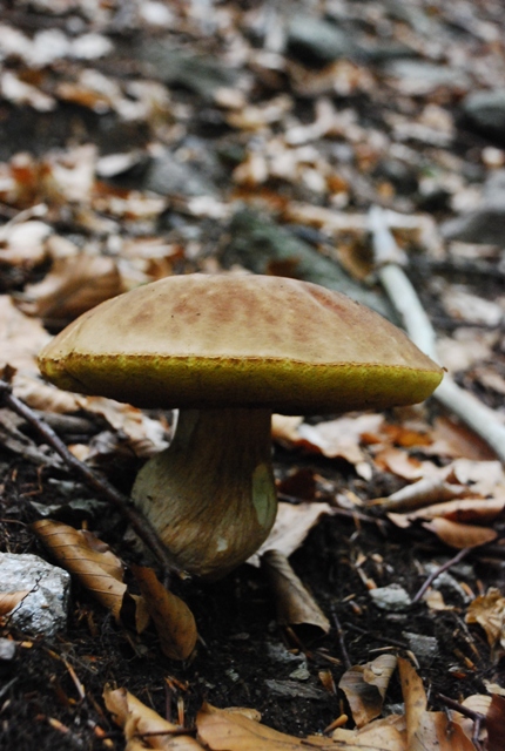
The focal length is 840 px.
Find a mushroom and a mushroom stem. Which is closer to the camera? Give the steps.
Mushroom: pixel (229, 390), depth ≈ 25.8 cm
Mushroom stem: pixel (211, 488), depth ≈ 31.2 cm
Compare the depths: 25.8 < 31.2
Closer: mushroom
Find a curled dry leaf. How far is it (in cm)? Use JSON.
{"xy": [89, 565], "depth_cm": 28.4}
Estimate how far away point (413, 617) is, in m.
0.345
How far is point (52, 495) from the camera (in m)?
0.329
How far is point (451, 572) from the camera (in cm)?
38.2
